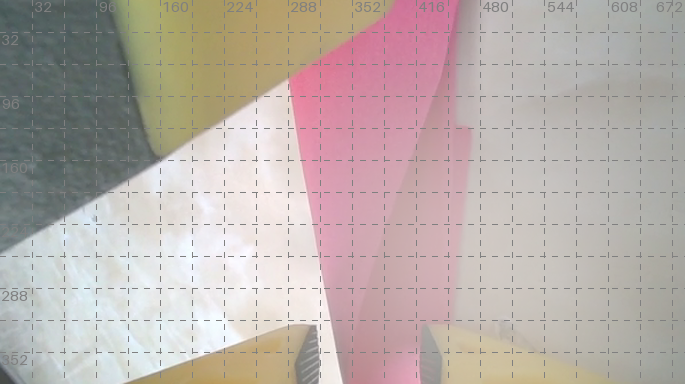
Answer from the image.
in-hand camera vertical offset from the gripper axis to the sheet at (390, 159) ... 1.5 in up
